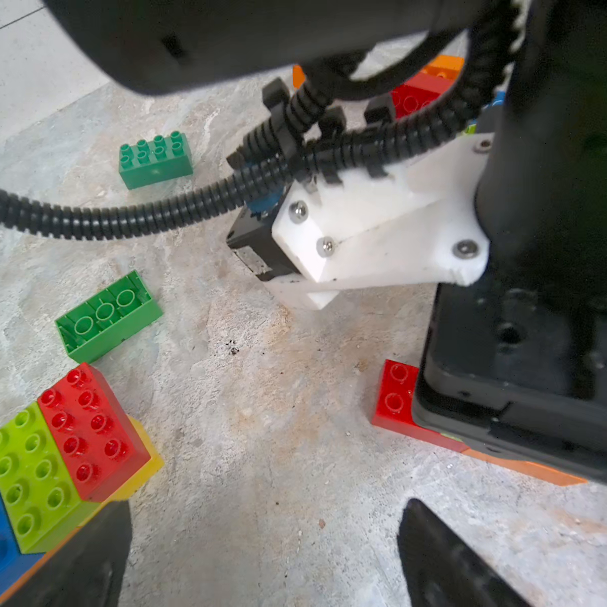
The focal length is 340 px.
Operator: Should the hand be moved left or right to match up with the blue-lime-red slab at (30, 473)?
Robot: left
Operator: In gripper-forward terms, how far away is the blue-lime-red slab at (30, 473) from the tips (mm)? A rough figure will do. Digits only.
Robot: 55
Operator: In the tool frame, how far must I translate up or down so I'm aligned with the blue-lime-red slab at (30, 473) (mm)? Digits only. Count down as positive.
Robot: 52
